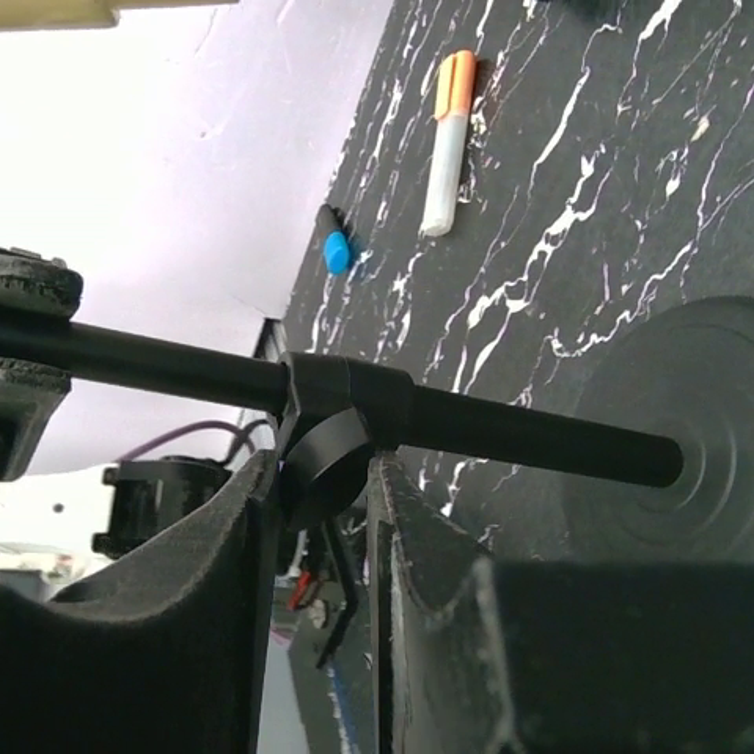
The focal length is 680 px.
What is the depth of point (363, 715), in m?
0.41
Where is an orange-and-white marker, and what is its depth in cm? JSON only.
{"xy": [457, 66], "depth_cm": 42.4}
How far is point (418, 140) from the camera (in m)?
0.49
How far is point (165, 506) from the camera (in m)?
0.46
